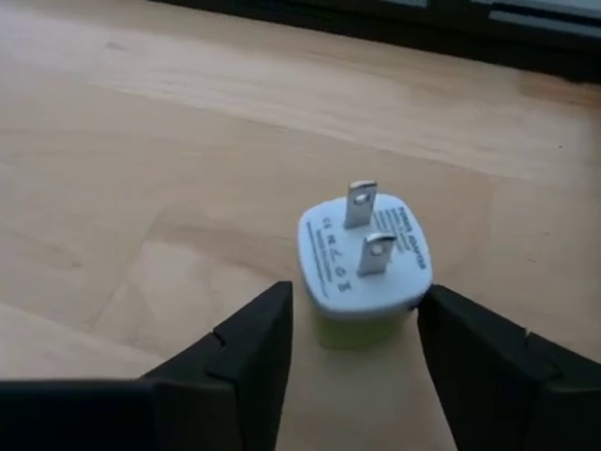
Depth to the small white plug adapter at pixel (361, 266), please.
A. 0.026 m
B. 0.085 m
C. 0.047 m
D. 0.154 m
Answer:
B
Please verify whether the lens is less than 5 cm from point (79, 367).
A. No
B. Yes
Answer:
A
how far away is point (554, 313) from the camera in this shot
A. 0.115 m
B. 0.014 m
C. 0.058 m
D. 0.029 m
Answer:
A
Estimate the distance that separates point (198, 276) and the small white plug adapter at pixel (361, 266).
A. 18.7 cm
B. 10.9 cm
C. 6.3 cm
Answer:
C
